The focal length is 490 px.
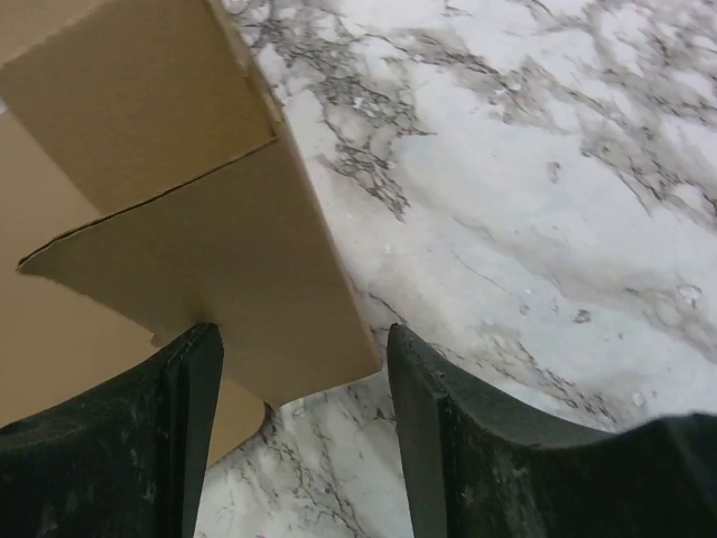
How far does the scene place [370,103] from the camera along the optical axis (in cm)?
31.3

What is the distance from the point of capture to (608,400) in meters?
0.220

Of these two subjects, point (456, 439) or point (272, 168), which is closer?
point (456, 439)

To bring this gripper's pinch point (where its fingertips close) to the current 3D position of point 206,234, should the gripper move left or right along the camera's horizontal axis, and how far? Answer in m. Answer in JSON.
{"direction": "left", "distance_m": 0.021}

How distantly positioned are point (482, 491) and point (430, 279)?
0.661 feet

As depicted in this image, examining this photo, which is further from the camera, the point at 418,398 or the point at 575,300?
the point at 575,300

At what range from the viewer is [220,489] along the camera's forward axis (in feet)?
0.816

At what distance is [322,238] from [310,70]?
9.56 inches

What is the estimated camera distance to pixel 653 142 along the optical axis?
0.257 meters

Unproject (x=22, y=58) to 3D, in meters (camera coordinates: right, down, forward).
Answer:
(-0.072, -0.045, 0.098)

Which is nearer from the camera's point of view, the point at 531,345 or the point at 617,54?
the point at 531,345

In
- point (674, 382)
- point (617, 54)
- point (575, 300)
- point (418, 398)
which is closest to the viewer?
point (418, 398)

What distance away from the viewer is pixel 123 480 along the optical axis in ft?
0.239

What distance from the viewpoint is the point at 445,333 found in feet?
0.815

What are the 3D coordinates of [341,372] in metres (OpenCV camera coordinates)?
(-0.008, 0.046, 0.214)

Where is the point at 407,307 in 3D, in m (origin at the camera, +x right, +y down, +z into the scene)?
(0.025, 0.020, 0.258)

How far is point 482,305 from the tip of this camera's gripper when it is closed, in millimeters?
128

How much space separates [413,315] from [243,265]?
139 millimetres

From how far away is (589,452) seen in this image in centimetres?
4.3

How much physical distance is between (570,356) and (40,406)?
30.9 centimetres

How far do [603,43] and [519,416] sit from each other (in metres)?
0.278

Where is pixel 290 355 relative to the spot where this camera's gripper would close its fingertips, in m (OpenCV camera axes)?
(-0.009, 0.014, 0.040)

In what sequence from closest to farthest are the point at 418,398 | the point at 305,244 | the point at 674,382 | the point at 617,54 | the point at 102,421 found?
the point at 102,421
the point at 418,398
the point at 305,244
the point at 674,382
the point at 617,54

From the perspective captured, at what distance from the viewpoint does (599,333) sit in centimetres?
23.1

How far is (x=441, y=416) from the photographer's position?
8.1 cm

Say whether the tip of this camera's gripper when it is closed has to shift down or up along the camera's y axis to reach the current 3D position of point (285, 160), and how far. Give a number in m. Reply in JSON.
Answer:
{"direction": "up", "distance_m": 0.044}

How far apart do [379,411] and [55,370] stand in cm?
21.4
